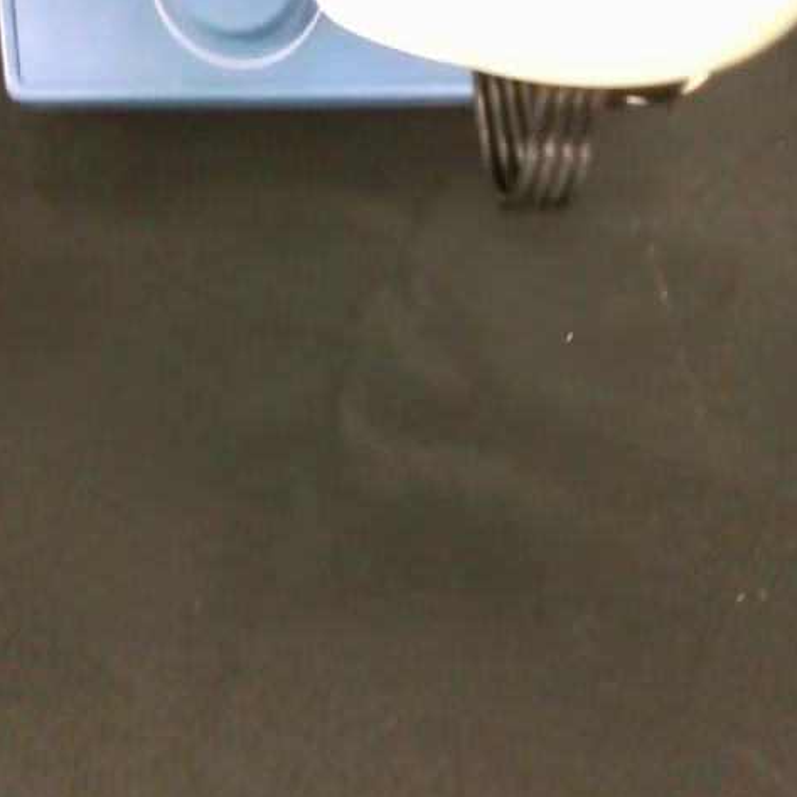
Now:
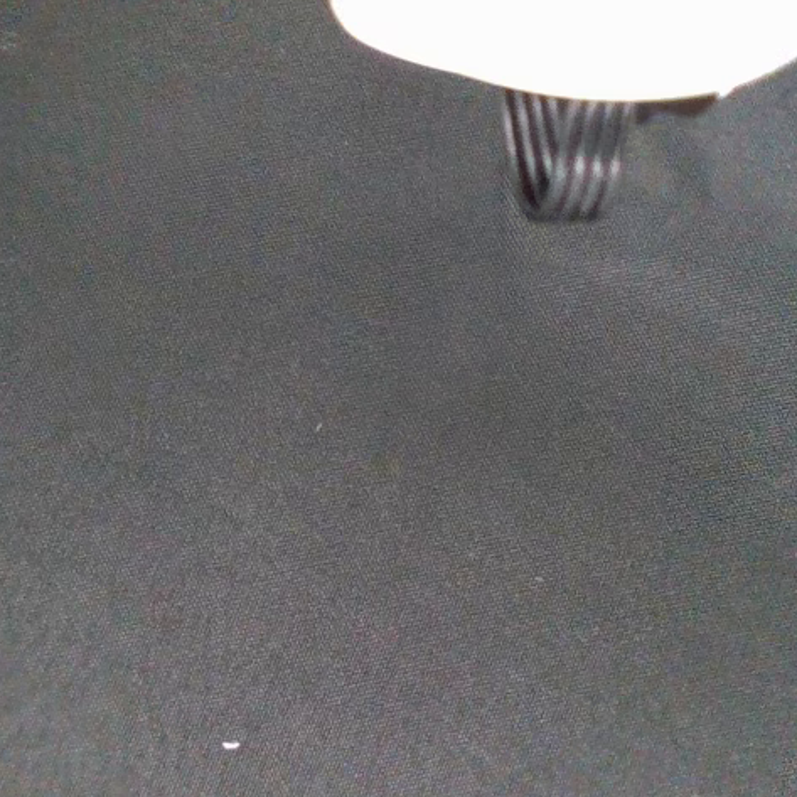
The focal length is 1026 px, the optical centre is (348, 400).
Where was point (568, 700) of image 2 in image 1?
out of view
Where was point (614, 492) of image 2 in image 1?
[447, 647]
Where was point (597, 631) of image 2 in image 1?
[442, 769]
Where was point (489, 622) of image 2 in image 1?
[350, 769]
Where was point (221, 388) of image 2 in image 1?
[114, 582]
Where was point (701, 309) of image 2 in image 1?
[505, 487]
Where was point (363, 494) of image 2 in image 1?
[237, 664]
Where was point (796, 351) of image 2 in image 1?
[585, 517]
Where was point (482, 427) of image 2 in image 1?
[334, 598]
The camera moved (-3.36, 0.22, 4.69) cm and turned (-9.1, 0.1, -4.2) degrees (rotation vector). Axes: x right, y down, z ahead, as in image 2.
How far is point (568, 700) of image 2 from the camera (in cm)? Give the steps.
In image 1: out of view, so can't triangulate
Depth ≈ 20.9 cm
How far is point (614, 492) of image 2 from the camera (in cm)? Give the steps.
In image 1: (447, 647)
Lens distortion: small
Corrected for the turn = (447, 647) rotated by (9.1, -0.1, 4.2) degrees = (431, 486)
Parallax in x = 431 − 614 = -183 px
Pixels from centre = 431 − 348 = 83 px
Depth = (focal length × move right − pixels from centre × move ahead) / parallax = (1026 × (-3.36) − 83 × 4.69) / (-183) = (-3447.36 − 389.27) / (-183) = -3836.63 / (-183) = 21.0 cm
